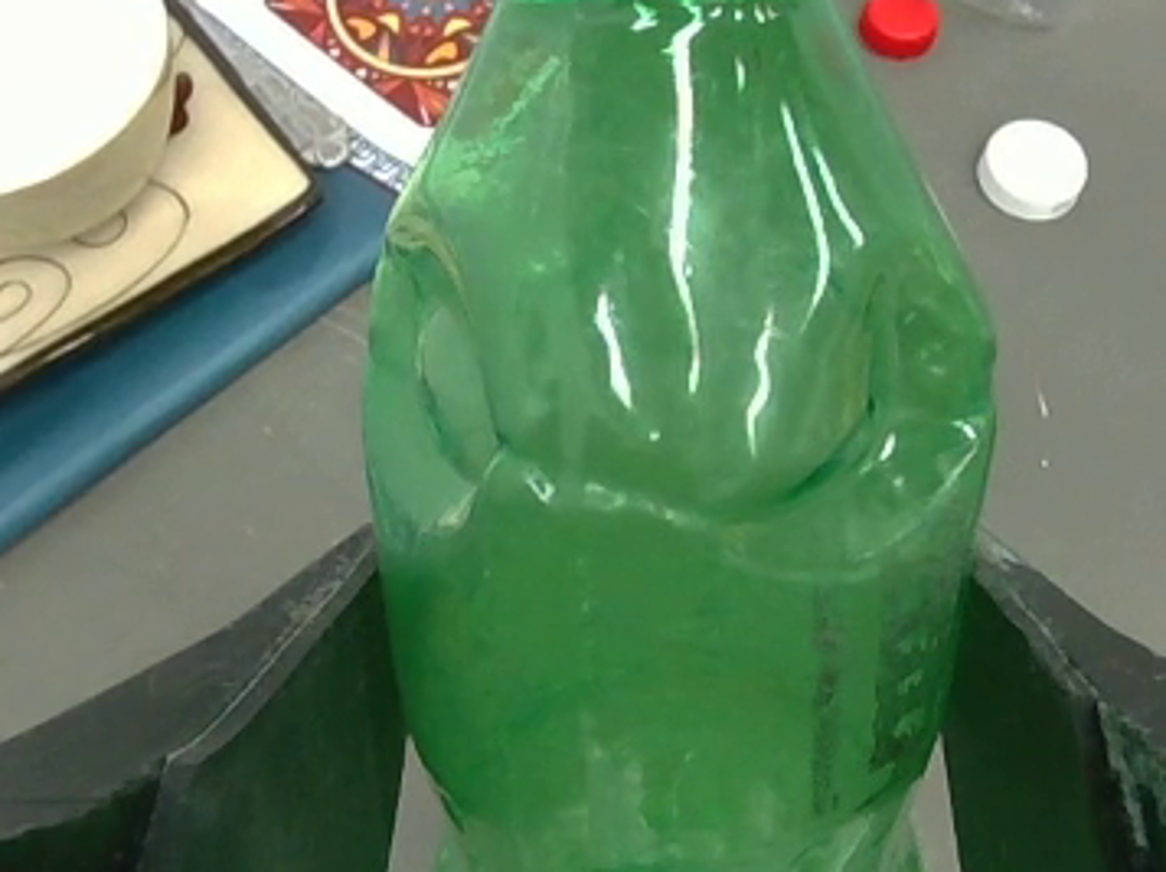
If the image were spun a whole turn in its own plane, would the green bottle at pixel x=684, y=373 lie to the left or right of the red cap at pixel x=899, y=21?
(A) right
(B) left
B
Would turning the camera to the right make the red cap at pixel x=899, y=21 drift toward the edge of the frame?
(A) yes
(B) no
B
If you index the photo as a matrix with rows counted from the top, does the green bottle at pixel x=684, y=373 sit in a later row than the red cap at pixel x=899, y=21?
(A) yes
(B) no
A
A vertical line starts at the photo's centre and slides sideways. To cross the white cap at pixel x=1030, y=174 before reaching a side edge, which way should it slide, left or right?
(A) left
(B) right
B
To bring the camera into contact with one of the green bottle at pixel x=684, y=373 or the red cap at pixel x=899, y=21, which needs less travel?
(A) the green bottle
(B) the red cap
A
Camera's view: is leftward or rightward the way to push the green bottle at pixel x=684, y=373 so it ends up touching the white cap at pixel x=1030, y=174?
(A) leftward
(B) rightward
B
